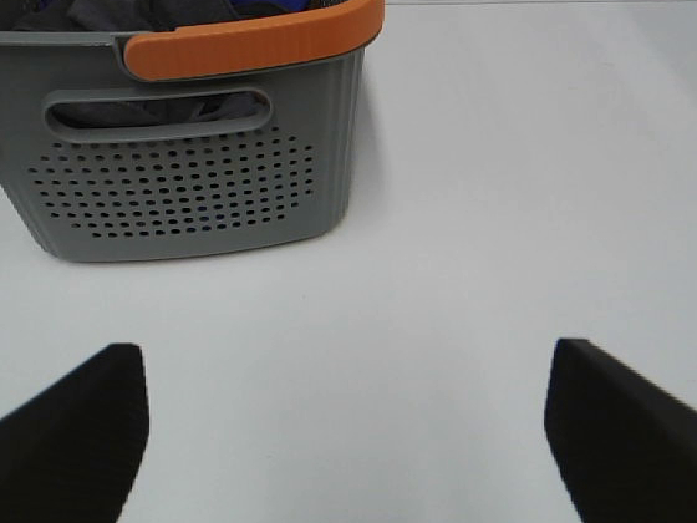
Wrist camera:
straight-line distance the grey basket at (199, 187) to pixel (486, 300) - 21.3 cm.
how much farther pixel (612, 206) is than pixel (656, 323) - 7.0 cm.
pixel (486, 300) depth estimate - 43.9 cm.
